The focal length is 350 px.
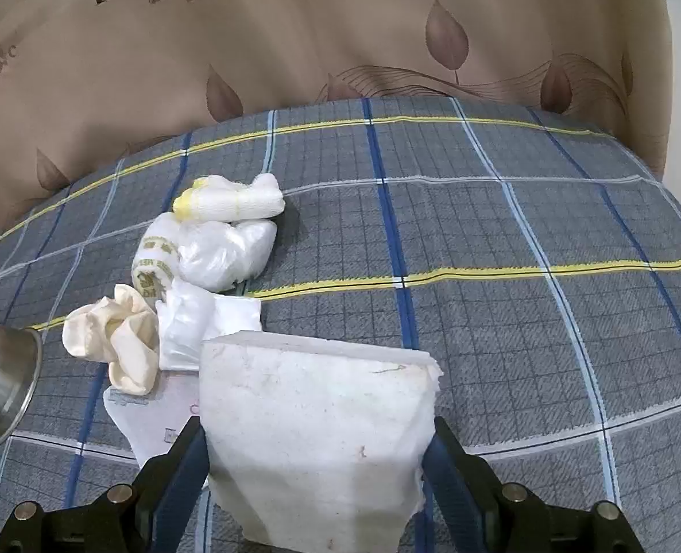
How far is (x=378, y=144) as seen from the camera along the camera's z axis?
33.1cm

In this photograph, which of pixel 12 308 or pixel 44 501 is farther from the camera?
pixel 12 308

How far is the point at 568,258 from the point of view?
0.22m

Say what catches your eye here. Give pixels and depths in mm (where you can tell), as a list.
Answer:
- cream scrunchie [117, 339]: 159 mm
- plaid tablecloth [518, 285]: 207 mm
- white foam block [318, 445]: 91 mm
- beige leaf-printed curtain [261, 43]: 317 mm
- steel bowl [0, 382]
- folded white plastic bag [204, 322]: 181 mm

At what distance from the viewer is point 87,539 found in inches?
1.67

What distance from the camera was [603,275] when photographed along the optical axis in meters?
0.20

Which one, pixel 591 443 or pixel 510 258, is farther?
pixel 510 258

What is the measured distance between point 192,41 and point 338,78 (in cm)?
17.2

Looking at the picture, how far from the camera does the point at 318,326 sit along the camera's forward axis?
0.20m

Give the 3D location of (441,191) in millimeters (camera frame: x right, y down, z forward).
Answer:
(82, -71, 276)

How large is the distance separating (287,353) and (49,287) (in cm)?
34.7

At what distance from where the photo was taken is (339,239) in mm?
250

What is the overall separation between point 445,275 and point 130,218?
31.1cm

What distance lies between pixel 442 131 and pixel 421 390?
0.32 meters

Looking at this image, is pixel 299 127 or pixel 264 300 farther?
pixel 299 127

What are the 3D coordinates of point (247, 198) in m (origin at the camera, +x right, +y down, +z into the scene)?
(-0.059, -0.052, 0.222)

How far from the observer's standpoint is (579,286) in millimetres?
200

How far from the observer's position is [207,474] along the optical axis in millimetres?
92
